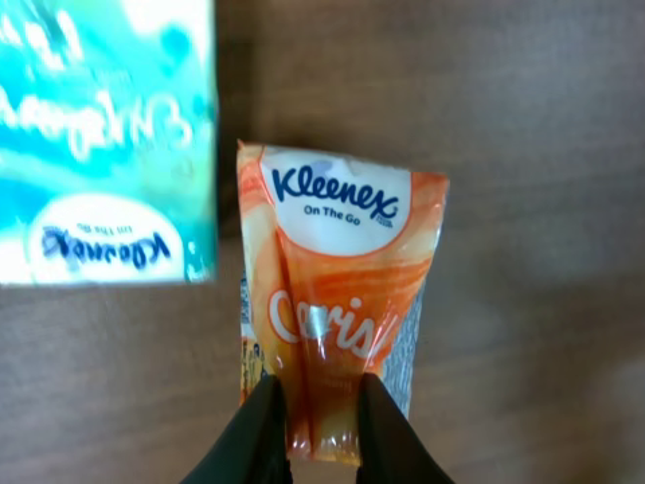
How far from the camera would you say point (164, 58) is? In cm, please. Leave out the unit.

9.1

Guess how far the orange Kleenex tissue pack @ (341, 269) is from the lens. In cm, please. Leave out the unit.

8.8

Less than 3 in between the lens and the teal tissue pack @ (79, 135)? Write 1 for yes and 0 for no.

0

